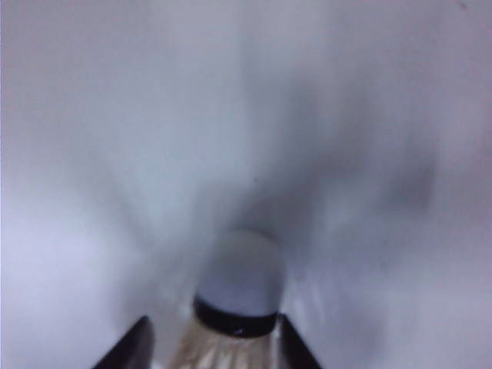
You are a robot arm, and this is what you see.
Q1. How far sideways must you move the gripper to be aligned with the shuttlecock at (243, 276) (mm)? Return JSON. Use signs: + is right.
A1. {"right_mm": 6}

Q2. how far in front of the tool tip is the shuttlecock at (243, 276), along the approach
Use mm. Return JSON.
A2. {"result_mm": 17}

